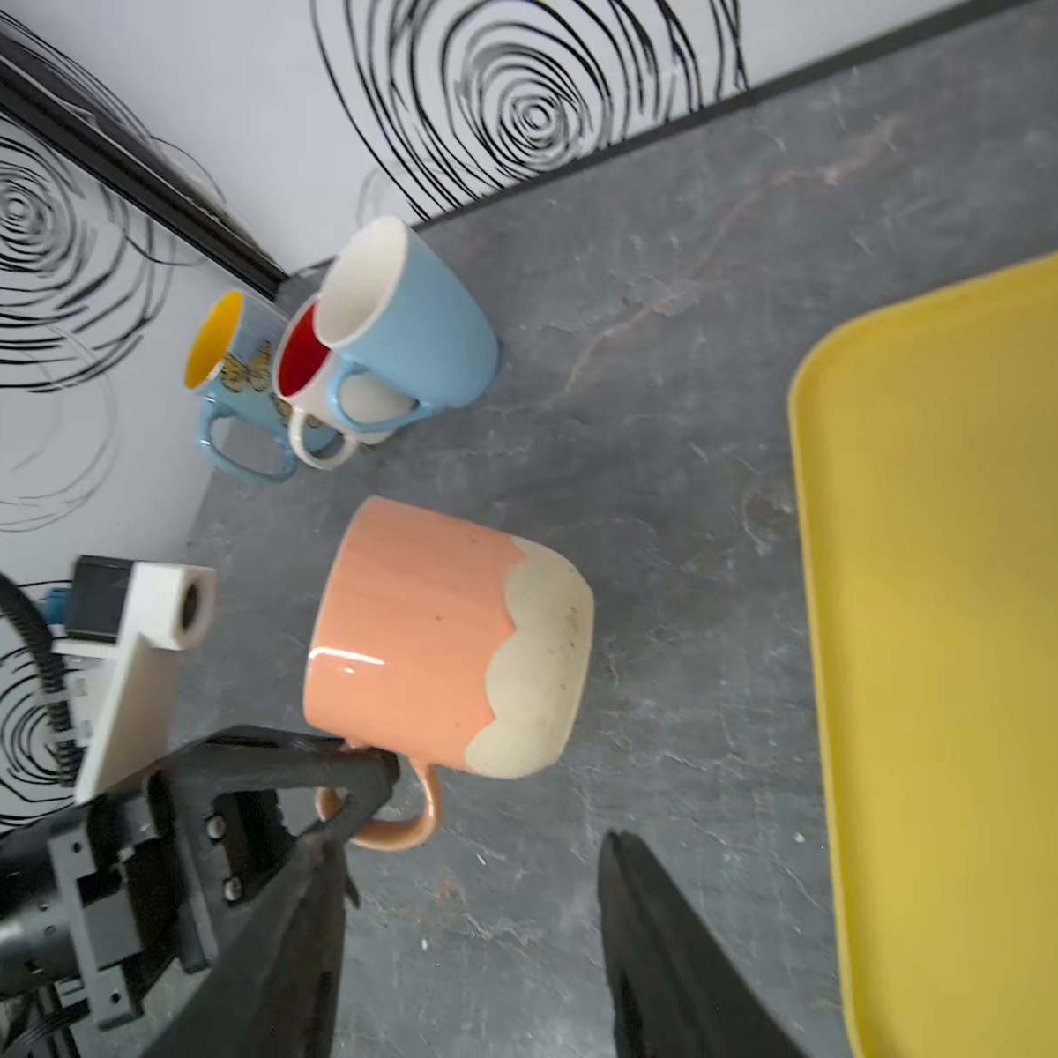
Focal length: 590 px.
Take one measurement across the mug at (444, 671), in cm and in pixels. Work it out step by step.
Actual size ≈ 12.7 cm
Opposite edges: (396, 849), (484, 527)
Apparent size = √((484 - 396)² + (849 - 527)²) = 334 px
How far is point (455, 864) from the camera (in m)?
0.307
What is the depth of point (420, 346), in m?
0.357
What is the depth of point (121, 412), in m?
0.666
